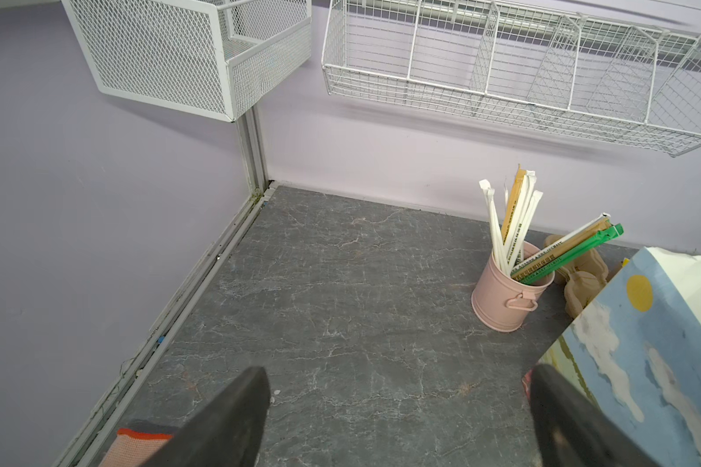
For alignment with the bucket @ (504, 299), is a left correction of the hand required? no
how far is the bucket @ (504, 299) in front of gripper along the direction its pointing
(in cm) approx. 28.7 centimeters
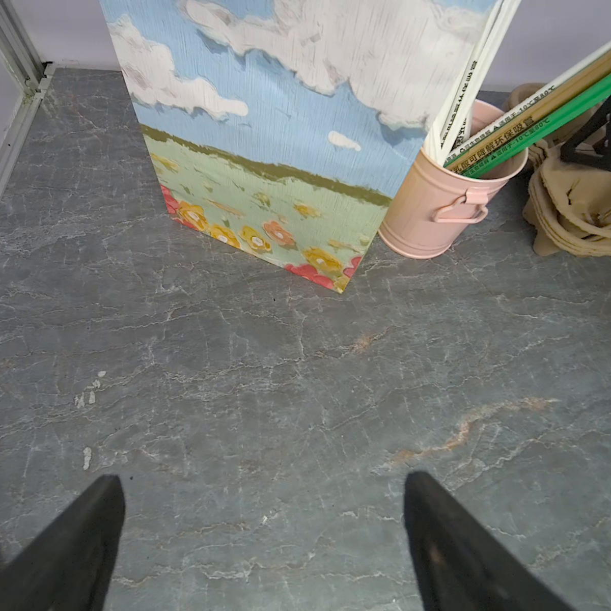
For alignment with the pink bucket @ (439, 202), is a left correction of the hand required? no
how far is the pink bucket in front of gripper along the direction its pointing
(in cm) approx. 24.7 centimeters
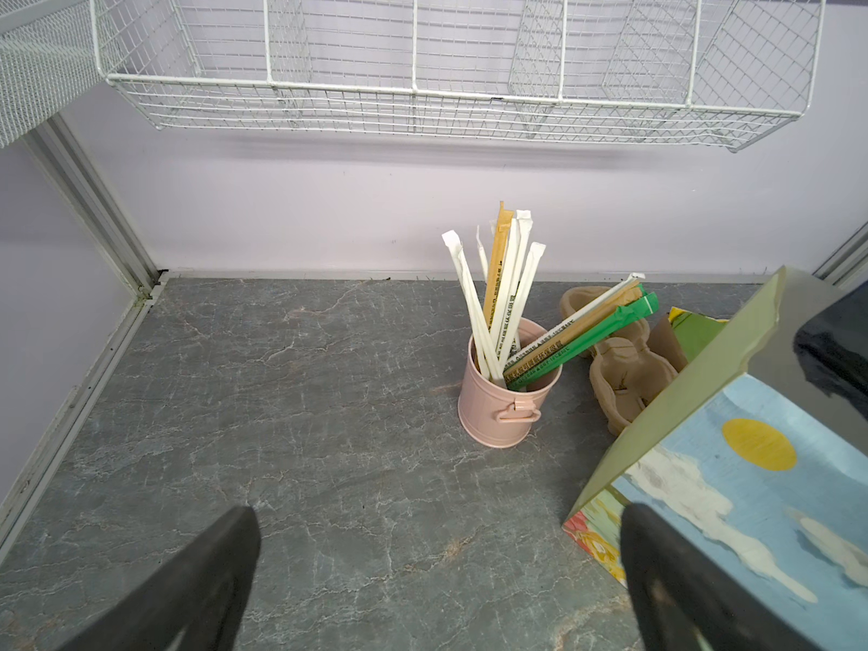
For alignment with the white straw @ (484, 346), is a left correction of the hand required? no
how far is the white straw @ (484, 346) in front of gripper along the direction its pointing
(in cm) approx. 27.3 centimeters
